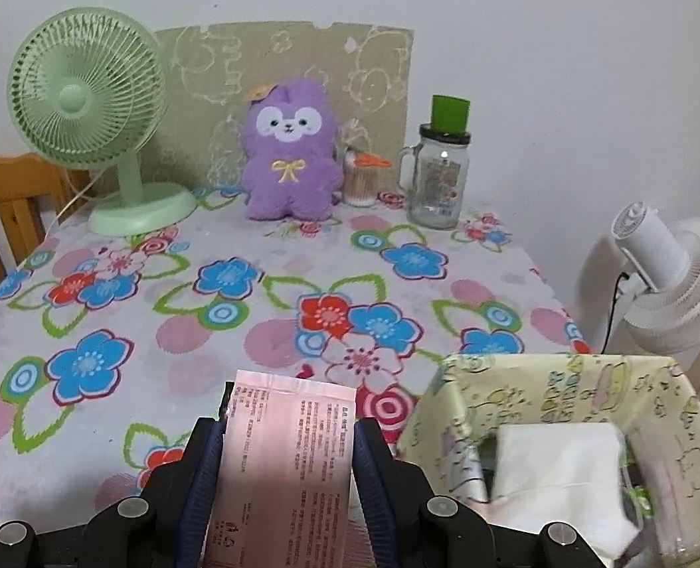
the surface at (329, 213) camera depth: 56.9 cm
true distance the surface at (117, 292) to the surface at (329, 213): 30.3 cm
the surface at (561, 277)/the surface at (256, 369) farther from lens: the surface at (561, 277)
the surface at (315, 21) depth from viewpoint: 53.8 cm
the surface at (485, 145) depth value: 65.8 cm
